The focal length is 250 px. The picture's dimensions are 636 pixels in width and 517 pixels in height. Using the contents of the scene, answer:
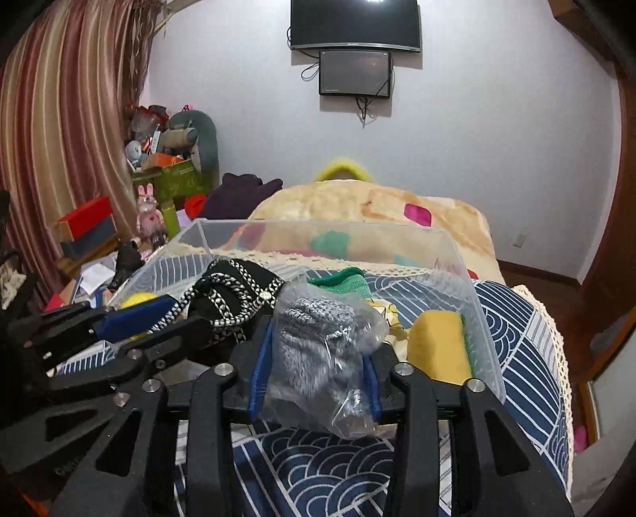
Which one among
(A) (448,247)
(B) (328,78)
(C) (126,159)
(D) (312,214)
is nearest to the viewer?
(A) (448,247)

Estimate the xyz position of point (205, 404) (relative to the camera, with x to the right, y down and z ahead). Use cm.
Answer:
(-3.2, 4.2, 6.0)

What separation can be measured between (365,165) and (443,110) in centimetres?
59.4

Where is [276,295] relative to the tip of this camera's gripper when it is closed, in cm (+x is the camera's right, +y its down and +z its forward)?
(-2.8, -1.3, 5.8)

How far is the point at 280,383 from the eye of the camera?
0.324 ft

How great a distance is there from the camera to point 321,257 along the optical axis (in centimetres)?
25.5

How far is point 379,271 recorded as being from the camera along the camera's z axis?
258 mm

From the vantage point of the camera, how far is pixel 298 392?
0.094m

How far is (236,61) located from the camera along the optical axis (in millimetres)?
1149

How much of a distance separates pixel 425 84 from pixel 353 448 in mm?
1520

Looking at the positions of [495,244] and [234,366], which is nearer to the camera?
[234,366]

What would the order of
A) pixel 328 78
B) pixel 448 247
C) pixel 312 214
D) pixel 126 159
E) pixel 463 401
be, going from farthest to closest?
pixel 126 159, pixel 328 78, pixel 312 214, pixel 448 247, pixel 463 401

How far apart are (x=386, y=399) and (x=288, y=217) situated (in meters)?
0.603

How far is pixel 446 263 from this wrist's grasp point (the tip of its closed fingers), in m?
0.133

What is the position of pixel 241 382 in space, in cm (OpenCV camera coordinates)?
(-2.4, 4.0, 7.4)

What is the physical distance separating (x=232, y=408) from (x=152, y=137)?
76.40 inches

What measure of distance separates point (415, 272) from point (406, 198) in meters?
0.519

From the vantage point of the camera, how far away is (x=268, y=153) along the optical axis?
1.488 meters

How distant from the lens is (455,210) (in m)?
0.650

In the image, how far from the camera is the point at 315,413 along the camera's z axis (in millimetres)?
92

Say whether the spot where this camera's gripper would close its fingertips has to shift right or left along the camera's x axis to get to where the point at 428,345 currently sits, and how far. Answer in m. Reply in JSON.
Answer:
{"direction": "right", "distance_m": 0.061}

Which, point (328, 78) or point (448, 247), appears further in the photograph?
point (328, 78)

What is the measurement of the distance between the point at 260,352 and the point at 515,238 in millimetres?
1846

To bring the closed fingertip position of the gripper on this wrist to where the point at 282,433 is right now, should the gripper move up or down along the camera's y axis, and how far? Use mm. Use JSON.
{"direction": "down", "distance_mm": 76}

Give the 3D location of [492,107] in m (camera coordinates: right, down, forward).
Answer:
(1.031, -0.894, 0.891)

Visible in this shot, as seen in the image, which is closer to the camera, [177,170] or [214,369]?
[214,369]

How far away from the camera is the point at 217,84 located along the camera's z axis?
49.77 inches
